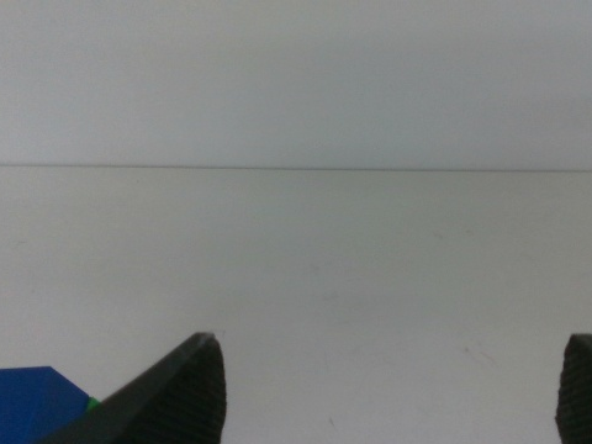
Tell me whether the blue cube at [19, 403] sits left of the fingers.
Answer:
yes
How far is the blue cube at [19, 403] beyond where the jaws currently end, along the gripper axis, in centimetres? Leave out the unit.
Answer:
18
